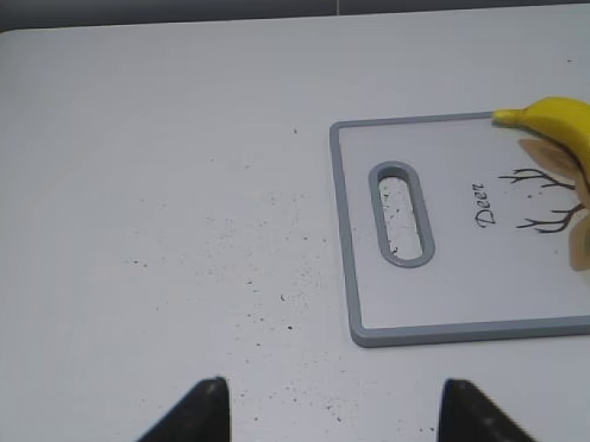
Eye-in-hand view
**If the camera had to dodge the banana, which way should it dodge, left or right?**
Left

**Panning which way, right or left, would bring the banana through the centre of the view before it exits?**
Right

